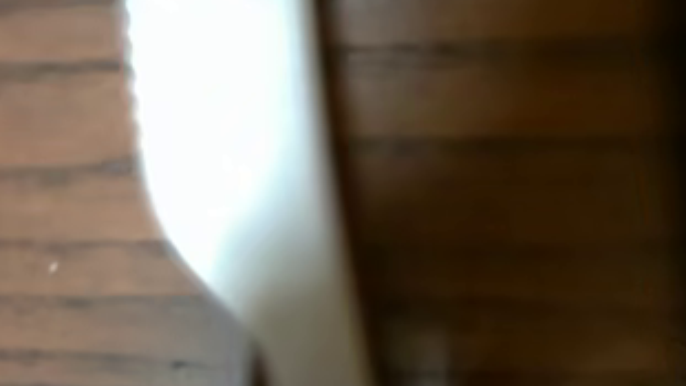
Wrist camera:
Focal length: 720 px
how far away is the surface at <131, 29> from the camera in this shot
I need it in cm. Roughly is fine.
8
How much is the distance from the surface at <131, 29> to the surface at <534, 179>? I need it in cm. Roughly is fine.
5
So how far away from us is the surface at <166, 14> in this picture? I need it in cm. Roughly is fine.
7
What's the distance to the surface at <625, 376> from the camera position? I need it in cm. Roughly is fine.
9
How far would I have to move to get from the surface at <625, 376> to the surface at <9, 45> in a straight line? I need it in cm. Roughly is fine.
8
